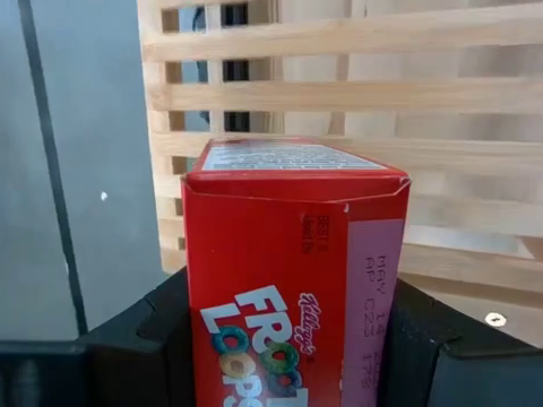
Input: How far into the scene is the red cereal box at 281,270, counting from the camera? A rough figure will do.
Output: 0.07m
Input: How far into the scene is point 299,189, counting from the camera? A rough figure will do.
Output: 0.06m
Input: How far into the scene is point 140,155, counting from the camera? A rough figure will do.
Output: 1.44m
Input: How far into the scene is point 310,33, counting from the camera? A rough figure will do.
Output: 0.17m
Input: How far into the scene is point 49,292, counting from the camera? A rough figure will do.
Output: 1.94m
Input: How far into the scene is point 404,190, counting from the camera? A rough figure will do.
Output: 0.06m
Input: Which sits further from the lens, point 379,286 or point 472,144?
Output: Point 472,144
